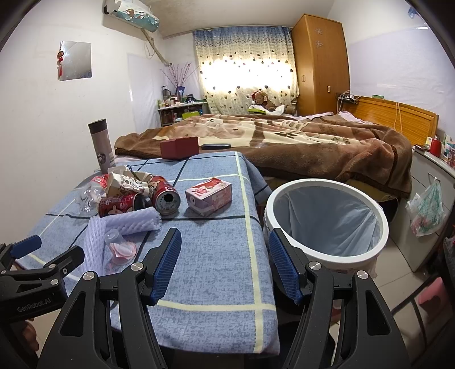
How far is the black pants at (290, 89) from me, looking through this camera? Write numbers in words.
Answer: not in view
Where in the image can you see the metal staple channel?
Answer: no metal staple channel in this image
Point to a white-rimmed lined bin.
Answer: (326, 181)
